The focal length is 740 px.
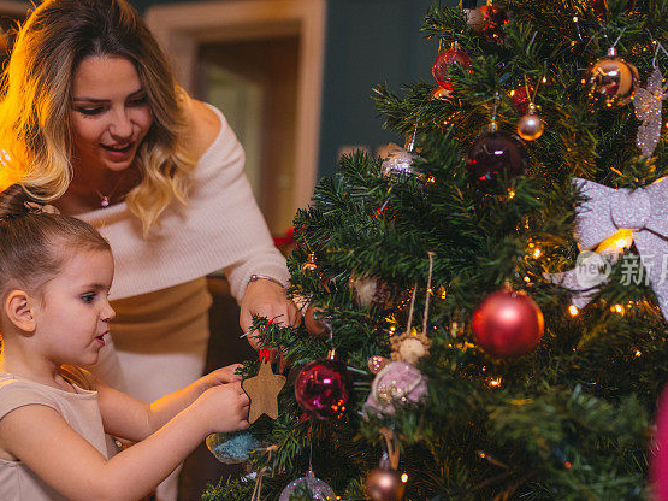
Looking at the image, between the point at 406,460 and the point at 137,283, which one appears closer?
the point at 406,460

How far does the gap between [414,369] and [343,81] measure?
3397 mm

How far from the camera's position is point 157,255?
1.51 m

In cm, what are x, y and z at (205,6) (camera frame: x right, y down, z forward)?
(-74, -141, 436)

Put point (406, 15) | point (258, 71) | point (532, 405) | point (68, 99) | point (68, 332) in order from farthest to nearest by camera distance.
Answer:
point (258, 71) > point (406, 15) > point (68, 99) > point (68, 332) > point (532, 405)

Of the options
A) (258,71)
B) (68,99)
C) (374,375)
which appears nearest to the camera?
(374,375)

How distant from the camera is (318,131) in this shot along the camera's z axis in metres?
4.00

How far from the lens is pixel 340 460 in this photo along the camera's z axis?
0.96 m

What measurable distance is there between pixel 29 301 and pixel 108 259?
12 centimetres

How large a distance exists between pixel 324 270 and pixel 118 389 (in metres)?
0.72

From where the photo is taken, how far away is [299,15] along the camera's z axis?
161 inches

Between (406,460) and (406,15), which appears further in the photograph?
(406,15)

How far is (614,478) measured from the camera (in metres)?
0.63

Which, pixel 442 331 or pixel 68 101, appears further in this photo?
pixel 68 101

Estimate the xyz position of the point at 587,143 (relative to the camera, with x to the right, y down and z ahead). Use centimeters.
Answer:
(28, -12, 82)

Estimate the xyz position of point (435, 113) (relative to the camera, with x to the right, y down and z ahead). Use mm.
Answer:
(125, -168, 912)

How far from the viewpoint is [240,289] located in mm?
1499

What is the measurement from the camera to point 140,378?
1.54 m

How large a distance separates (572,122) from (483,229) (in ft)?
0.52

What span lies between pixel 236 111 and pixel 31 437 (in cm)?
512

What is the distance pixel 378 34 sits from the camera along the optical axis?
3.89m

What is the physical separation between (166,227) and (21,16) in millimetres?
3096

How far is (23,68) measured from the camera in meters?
1.39
